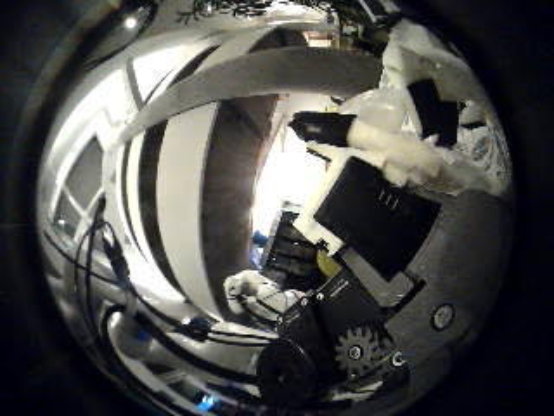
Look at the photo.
Measured point to point, the surface at (198, 117) and the surface at (236, 117) are 0.61 m apart.
The surface at (331, 273) appears at a camera distance of 1.00 m.
The camera is separated from the surface at (329, 264) by 1.01 m.
Of the surface at (260, 130) and the surface at (236, 117), the one sitting further away is the surface at (260, 130).
From the lens, the surface at (194, 174) is about 1.59 m away.
The surface at (329, 264) and the surface at (331, 273) sit about 0.09 m from each other.
From the viewpoint of this photo, the surface at (198, 117) is 1.50 m away.
